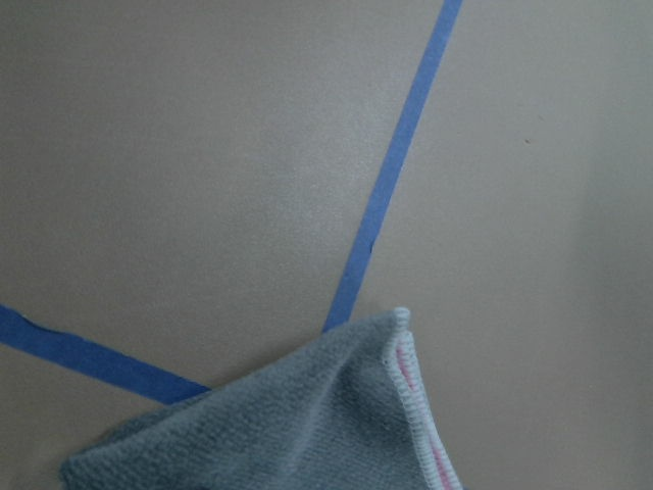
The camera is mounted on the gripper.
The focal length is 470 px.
Which is closer to the camera if you compare point (347, 26) and point (105, 154)?

Point (105, 154)

how far between point (105, 154) and point (569, 112)

Approx. 26 centimeters

What's the camera depth reading for point (217, 22)?

Approx. 19 centimeters

Along the viewing direction, how far away is point (569, 112)?

Approx. 28 centimeters

I need the actual distance from point (170, 336) to point (156, 443), not the on-screen one.

Approx. 3 centimeters

Say how far point (347, 26) is from point (519, 58).

Approx. 11 centimeters

Which is nearer to us in this shot, point (519, 58) or point (156, 443)?

Point (156, 443)

Give me the depth of point (170, 336).

Approx. 17 centimeters

